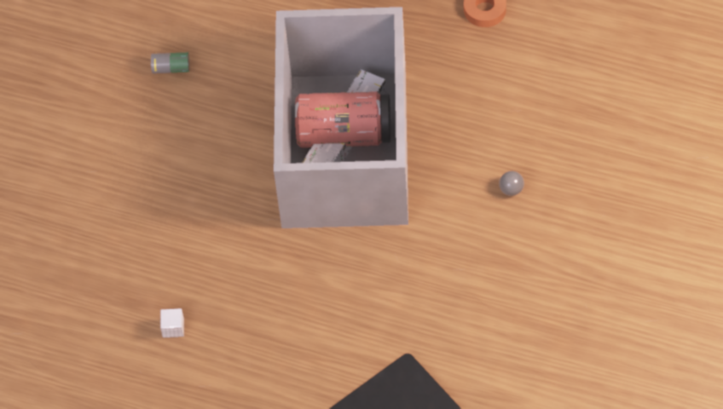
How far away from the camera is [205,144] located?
399.0 cm

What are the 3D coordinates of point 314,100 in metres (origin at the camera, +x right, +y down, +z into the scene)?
(-0.075, -0.166, 3.920)

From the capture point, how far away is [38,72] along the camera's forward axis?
160.55 inches

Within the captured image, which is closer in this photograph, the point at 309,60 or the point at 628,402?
the point at 628,402

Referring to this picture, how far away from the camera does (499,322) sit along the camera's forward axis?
3.796m

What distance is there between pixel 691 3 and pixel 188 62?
2.747 ft

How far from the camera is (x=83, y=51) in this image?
4.096 m

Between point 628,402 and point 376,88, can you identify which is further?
point 376,88

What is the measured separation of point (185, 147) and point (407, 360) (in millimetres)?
537

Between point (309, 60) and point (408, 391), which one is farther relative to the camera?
point (309, 60)

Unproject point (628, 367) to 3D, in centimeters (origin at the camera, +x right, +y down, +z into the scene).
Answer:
(40.5, 24.8, 374.6)

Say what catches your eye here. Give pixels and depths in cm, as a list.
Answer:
- cube [171, 323]: 378.4 cm
- jar [343, 118]: 390.5 cm

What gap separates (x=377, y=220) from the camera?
3882 mm

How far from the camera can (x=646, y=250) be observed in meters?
3.851

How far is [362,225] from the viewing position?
12.778ft

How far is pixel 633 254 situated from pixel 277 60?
2.076ft

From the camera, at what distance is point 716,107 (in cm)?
398.3

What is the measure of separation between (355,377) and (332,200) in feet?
0.924
